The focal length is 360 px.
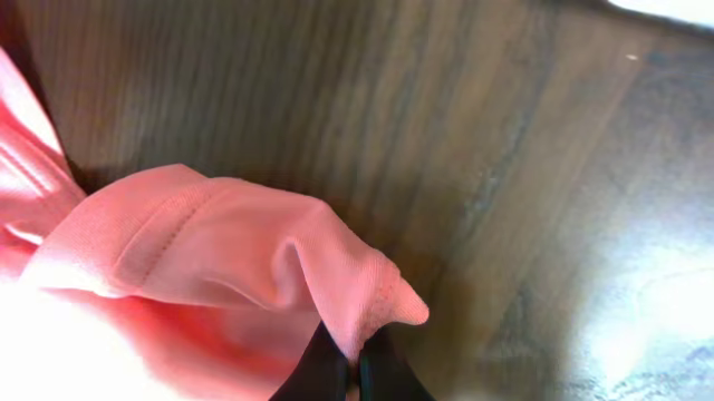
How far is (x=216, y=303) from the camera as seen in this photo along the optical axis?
9.8 centimetres

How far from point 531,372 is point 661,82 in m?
0.069

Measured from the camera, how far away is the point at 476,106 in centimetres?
8.2

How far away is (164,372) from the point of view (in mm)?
104

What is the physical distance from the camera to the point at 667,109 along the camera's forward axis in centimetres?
7.1

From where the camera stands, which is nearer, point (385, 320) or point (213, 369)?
point (385, 320)

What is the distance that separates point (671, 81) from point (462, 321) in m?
0.067

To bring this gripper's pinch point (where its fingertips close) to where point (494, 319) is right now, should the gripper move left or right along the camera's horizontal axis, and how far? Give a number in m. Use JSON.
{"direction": "right", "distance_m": 0.035}

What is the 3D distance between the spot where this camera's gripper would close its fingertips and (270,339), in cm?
2.4

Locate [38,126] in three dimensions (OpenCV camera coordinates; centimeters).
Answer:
(-10.6, -2.4, 12.0)

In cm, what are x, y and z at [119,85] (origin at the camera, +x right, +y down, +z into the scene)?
(-7.3, -3.6, 11.3)

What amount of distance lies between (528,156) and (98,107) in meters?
0.129

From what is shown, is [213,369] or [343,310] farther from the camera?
[213,369]

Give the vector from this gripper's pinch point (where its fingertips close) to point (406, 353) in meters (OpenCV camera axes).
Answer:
(0.014, 0.006, 0.001)

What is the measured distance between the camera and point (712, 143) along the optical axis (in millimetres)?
70

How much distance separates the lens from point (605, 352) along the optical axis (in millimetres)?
81

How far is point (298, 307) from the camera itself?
0.309ft

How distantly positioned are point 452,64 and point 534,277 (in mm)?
53

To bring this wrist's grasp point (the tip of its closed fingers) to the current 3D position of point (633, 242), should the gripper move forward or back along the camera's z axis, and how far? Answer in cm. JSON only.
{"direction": "back", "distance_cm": 1.8}

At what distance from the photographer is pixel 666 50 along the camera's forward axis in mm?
70

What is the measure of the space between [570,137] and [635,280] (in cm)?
3.4

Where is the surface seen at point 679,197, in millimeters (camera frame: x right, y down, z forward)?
(66, 0, 73)

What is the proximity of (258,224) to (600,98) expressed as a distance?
0.082 m

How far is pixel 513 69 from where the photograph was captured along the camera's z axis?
79 mm
